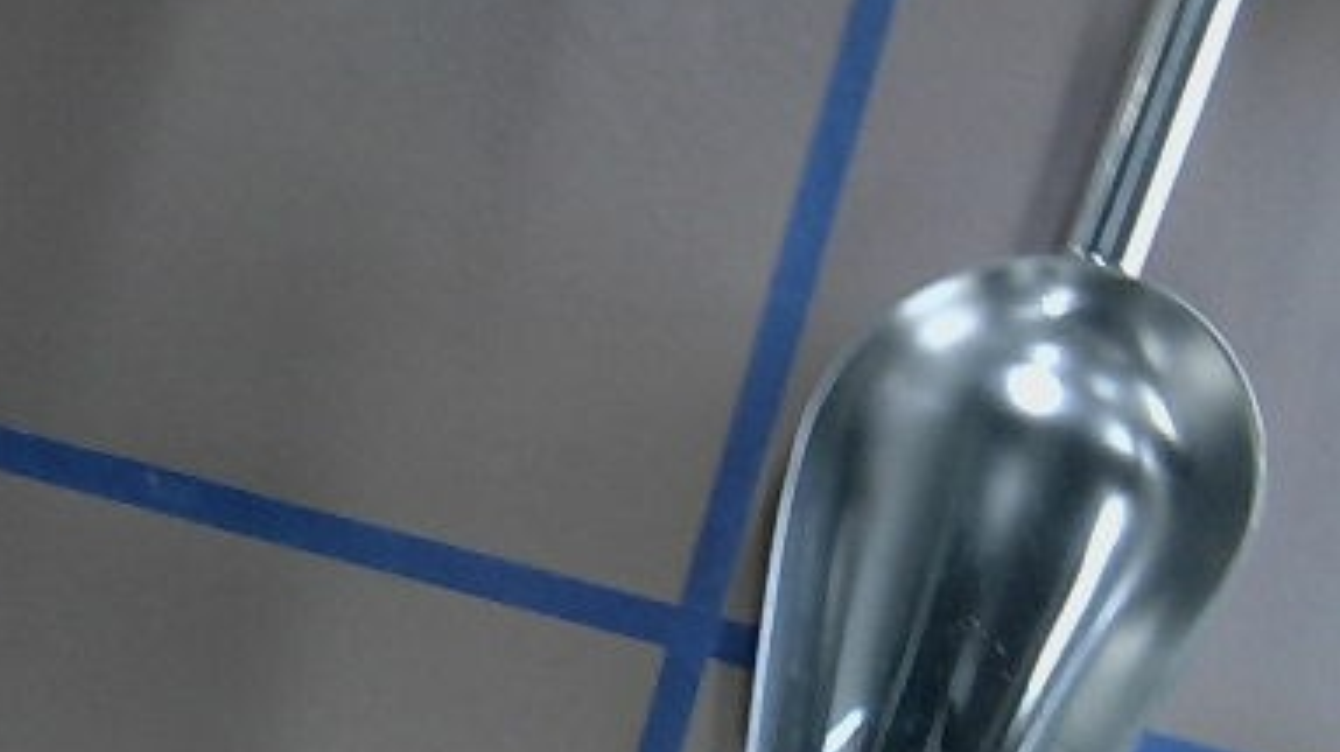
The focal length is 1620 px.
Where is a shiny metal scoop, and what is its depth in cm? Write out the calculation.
Position in the image: (1009, 585)
Endpoints: (925, 288), (1263, 463)
Apparent span = √((1263 - 925)² + (463 - 288)²) = 381 px
Actual span ≈ 7.8 cm
Depth = focal length · actual span / apparent span = 1620 · 7.8 / 381 = 33.2 cm
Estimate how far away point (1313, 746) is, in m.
0.381
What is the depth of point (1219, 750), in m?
0.379
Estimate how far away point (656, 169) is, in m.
0.367
